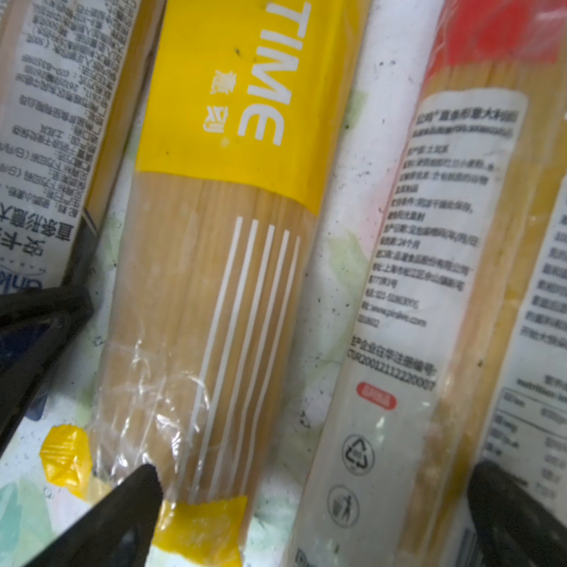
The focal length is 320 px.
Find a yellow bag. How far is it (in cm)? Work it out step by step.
Location: (223, 246)
Endpoints: (120, 248), (300, 287)
Span in pixels = sqrt((300 - 120)^2 + (287 - 248)^2) = 184 px
Real span ≈ 6.8 cm
Distance from the camera = focal length * real span / span in pixels = 320 * 6.8 / 184 = 11.8 cm
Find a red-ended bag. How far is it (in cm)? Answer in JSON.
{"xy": [508, 246], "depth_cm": 9.3}
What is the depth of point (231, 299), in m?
0.106
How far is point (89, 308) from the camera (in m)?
0.143
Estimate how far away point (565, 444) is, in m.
0.088
